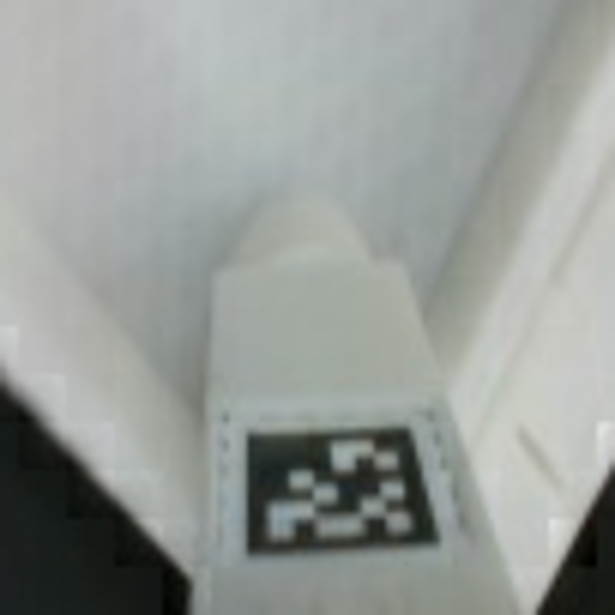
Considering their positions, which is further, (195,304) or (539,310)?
(195,304)

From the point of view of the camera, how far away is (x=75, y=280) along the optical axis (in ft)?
0.599

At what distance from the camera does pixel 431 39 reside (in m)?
0.181

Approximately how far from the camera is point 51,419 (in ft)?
0.528

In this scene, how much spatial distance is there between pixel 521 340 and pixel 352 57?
44mm

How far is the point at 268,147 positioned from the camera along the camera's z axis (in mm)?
182

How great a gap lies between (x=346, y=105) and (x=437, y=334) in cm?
3.0

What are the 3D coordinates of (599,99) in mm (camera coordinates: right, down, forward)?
(49, -19, 159)

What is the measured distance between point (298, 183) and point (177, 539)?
45 mm

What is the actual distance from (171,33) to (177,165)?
0.046 feet

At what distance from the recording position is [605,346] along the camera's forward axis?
0.163 meters

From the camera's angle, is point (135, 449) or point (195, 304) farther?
point (195, 304)

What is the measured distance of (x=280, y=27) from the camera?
179 millimetres

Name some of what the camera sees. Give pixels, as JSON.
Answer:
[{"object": "white square plastic leg", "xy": [346, 605]}]

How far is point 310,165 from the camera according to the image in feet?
0.601

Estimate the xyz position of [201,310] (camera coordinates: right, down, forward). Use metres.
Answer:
(-0.021, 0.000, 0.186)

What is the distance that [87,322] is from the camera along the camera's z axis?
181 millimetres
